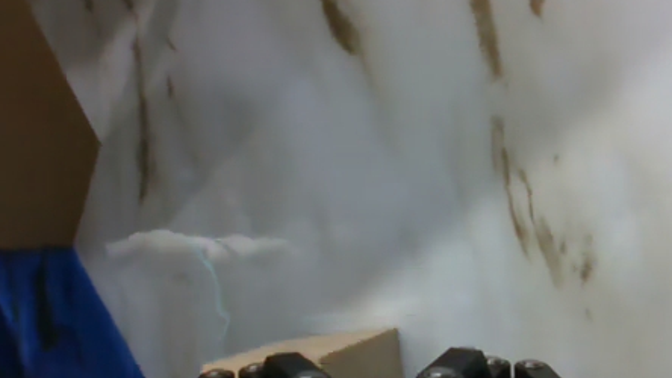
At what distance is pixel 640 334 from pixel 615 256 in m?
0.030

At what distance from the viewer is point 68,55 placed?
1.426ft

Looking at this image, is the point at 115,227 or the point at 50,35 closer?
the point at 115,227

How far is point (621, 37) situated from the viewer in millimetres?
252

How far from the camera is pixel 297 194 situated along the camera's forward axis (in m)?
0.335

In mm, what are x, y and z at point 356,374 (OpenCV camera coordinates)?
(8, 73, 272)

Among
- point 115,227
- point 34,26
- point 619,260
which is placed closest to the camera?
point 619,260

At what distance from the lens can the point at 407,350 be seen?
299mm

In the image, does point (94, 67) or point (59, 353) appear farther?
point (94, 67)

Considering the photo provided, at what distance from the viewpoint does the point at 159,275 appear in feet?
1.262

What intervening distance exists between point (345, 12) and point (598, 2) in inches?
4.63

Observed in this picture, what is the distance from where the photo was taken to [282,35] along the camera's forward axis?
0.343 m

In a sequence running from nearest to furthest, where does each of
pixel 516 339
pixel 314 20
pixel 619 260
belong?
1. pixel 619 260
2. pixel 516 339
3. pixel 314 20

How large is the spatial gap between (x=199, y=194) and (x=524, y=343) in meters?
0.189

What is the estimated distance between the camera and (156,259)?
15.22 inches

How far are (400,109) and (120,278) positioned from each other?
20.0 centimetres

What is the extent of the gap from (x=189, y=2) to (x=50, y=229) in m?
0.158

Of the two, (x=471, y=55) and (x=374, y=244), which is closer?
(x=471, y=55)

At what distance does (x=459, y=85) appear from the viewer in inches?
11.36

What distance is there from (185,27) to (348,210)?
0.147 metres

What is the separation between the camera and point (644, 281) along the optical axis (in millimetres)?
245

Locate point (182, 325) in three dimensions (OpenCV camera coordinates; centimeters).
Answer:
(-8.1, 7.3, 37.4)

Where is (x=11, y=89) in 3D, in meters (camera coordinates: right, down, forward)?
(-0.168, -0.052, 0.370)
